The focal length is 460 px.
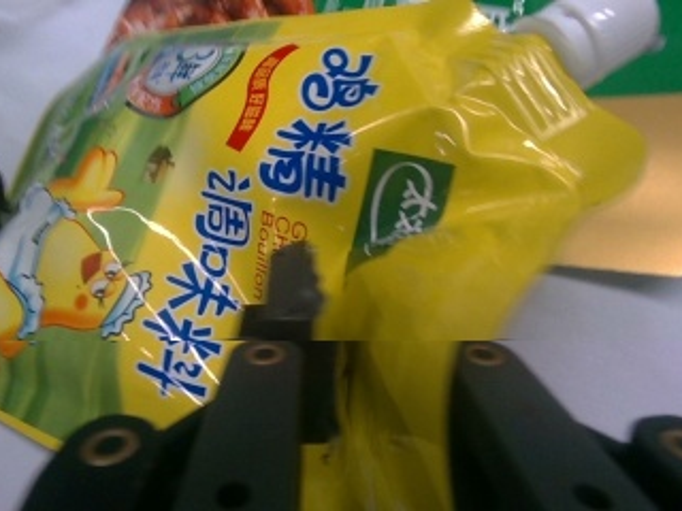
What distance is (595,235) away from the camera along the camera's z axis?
13.6 centimetres

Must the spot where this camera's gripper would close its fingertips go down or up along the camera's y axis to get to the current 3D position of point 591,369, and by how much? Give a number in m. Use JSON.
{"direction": "down", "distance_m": 0.023}

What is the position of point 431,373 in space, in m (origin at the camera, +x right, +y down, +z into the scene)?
(0.014, 0.018, 0.073)

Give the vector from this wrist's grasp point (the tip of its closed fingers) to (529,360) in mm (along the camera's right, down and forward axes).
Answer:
(50, 22, 14)

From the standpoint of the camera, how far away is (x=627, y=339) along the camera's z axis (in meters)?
0.127

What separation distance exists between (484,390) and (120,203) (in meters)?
0.104

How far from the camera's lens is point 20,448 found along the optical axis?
12.9cm

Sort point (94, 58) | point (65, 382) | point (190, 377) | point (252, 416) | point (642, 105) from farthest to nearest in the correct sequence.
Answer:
point (94, 58), point (642, 105), point (65, 382), point (190, 377), point (252, 416)

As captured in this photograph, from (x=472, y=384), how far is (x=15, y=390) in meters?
0.125

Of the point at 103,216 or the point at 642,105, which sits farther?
the point at 642,105

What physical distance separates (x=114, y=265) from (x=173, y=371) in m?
0.044

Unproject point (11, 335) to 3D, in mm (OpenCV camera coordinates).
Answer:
(-92, 22, 122)

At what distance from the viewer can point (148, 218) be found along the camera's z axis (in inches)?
4.31

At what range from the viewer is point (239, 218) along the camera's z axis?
9.6cm

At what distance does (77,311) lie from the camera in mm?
117

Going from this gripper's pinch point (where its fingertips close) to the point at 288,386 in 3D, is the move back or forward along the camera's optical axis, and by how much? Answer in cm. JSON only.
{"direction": "back", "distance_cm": 4.9}

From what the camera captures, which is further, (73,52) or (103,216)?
(73,52)

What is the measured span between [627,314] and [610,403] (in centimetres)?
2.5

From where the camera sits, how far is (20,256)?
128 millimetres

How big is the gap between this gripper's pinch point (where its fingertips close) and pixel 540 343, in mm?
58

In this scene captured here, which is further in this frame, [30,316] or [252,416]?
[30,316]

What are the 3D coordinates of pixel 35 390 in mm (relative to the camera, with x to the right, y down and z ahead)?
(-83, 37, 118)

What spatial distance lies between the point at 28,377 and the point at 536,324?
0.140 m

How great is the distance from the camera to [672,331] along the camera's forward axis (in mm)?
127

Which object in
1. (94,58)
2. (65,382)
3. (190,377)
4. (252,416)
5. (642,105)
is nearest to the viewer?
(252,416)

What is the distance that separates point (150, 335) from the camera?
9.9cm

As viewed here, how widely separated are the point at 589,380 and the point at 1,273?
0.166 meters
